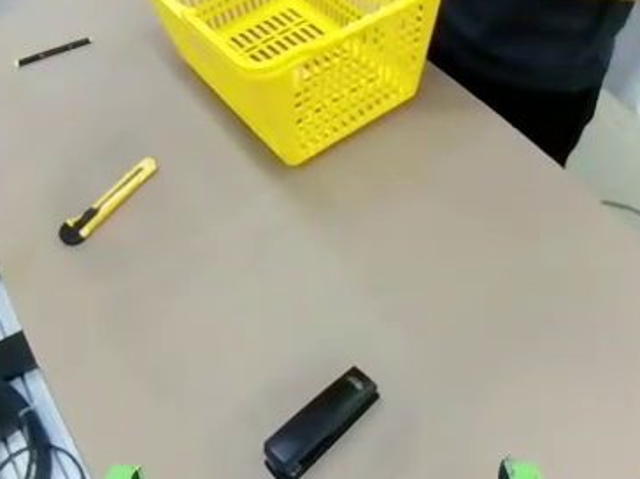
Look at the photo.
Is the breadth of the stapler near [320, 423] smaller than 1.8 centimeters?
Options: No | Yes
No
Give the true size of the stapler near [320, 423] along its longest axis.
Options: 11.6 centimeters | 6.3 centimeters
11.6 centimeters
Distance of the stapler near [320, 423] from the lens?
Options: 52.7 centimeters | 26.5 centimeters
52.7 centimeters
